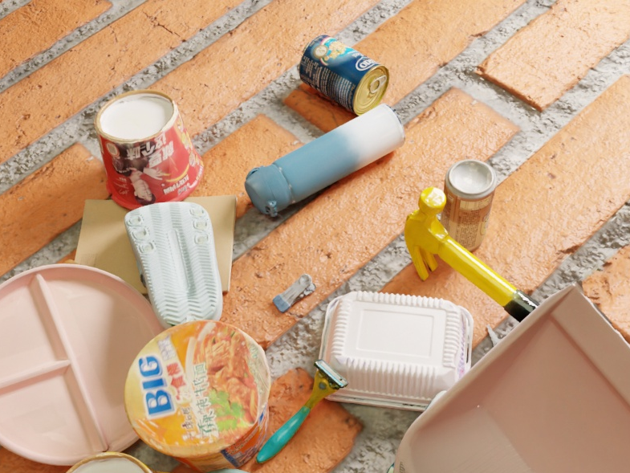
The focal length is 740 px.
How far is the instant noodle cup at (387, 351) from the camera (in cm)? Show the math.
Opposite edges: (318, 354), (471, 354)
Physical span parallel to the image plane ≈ 17.2 cm
Span in pixels = 471 - 318 = 153 px
Distance = focal length · physical span / span in pixels = 740 · 17.2 / 153 = 83.2 cm
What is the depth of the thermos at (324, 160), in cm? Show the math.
Opposite edges: (250, 201), (399, 119)
Physical span parallel to the image plane ≈ 22.5 cm
Span in pixels = √((399 - 250)² + (201 - 119)²) = 170 px
Distance = focal length · physical span / span in pixels = 740 · 22.5 / 170 = 97.9 cm
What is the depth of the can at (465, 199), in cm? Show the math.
Opposite edges: (479, 160), (460, 244)
Physical span parallel to the image plane ≈ 10.3 cm
Span in pixels = √((479 - 460)² + (244 - 160)²) = 86 px
Distance = focal length · physical span / span in pixels = 740 · 10.3 / 86 = 88.6 cm
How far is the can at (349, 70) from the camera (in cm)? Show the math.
Opposite edges: (303, 52), (382, 97)
Physical span parallel to the image plane ≈ 12.9 cm
Span in pixels = √((382 - 303)² + (97 - 52)²) = 91 px
Distance = focal length · physical span / span in pixels = 740 · 12.9 / 91 = 104.9 cm
